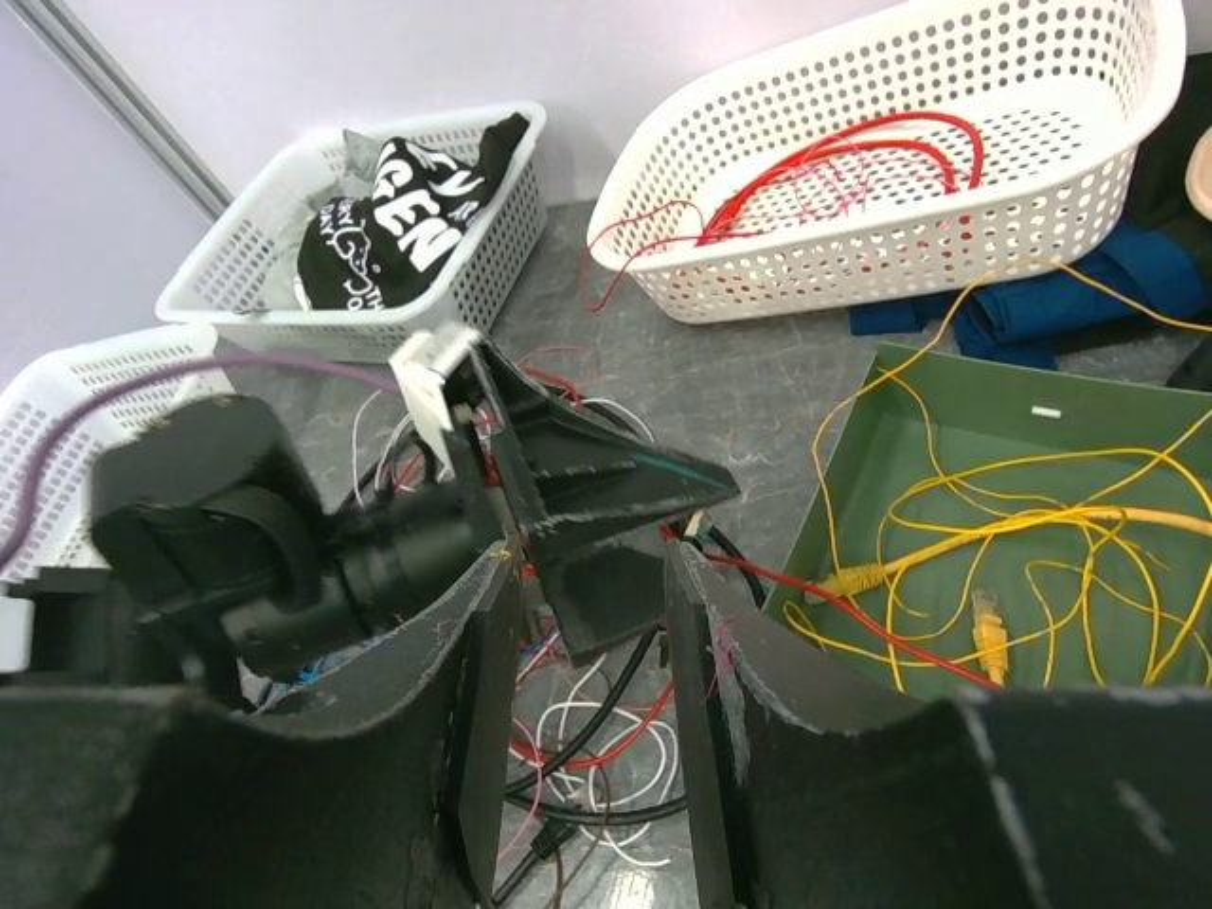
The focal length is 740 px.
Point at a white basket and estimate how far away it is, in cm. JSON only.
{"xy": [1063, 84], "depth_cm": 50.6}
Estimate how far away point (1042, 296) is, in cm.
42.0
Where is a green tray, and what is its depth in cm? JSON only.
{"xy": [987, 415], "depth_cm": 42.2}
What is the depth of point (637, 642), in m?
0.440
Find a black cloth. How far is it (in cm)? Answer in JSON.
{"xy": [372, 254], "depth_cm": 59.0}
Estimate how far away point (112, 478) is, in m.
0.245
